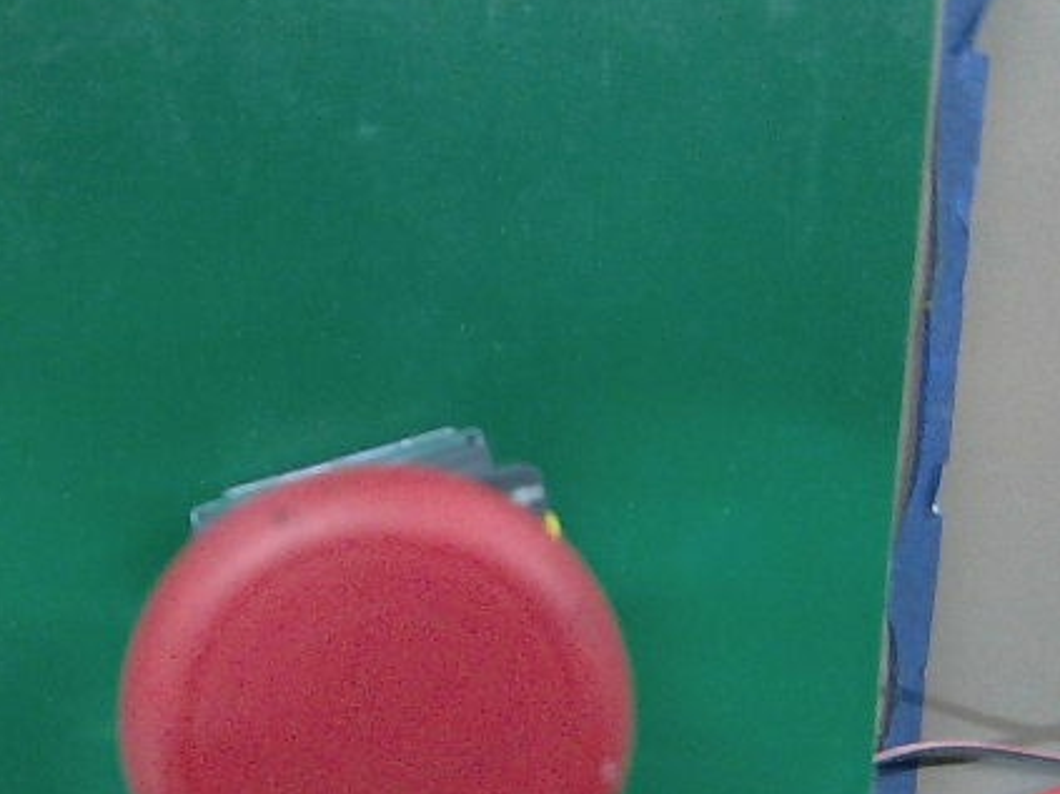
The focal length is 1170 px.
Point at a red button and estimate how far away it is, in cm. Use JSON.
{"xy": [379, 695], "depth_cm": 12.9}
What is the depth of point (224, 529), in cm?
13.7
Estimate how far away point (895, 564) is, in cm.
24.2
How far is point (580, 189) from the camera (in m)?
0.15
